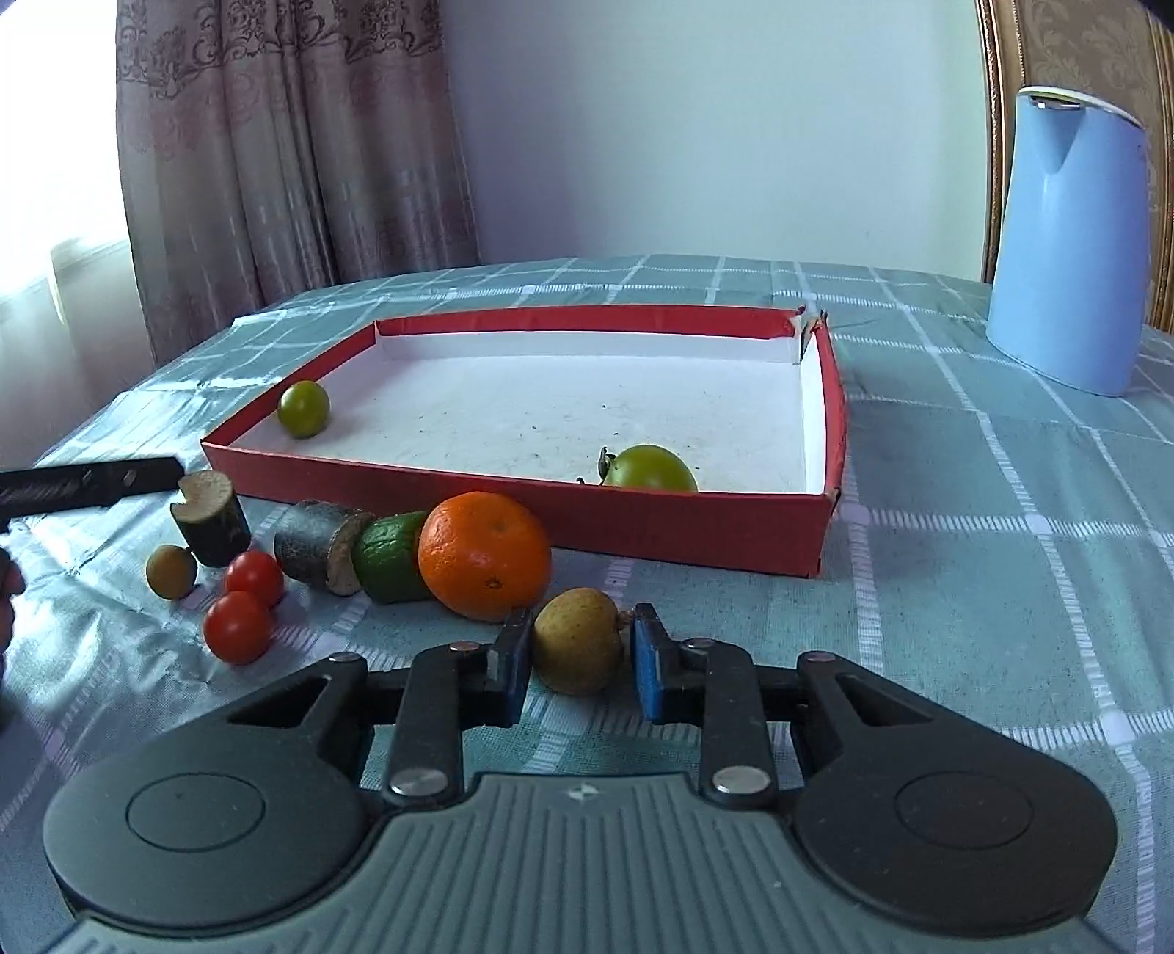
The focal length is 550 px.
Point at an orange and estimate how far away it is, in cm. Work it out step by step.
Position in the image: (483, 551)
Edge pixels: (426, 585), (541, 526)
Size in pixels = sqrt((541 - 426)^2 + (585 - 526)^2) = 129 px
Actual size: about 4.3 cm
Distance = focal length * actual size / size in pixels = 550 * 4.3 / 129 = 18.3 cm
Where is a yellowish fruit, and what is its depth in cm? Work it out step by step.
Position in the image: (577, 647)
Edge pixels: (577, 588), (577, 695)
Size in pixels = 695 - 588 = 107 px
Actual size: about 2.7 cm
Distance = focal length * actual size / size in pixels = 550 * 2.7 / 107 = 13.9 cm
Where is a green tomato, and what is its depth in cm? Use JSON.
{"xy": [303, 412], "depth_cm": 30.2}
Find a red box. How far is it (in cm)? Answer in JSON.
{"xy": [503, 389], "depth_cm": 33.4}
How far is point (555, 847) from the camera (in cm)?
4.7
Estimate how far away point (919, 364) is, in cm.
32.2
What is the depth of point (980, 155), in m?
0.65
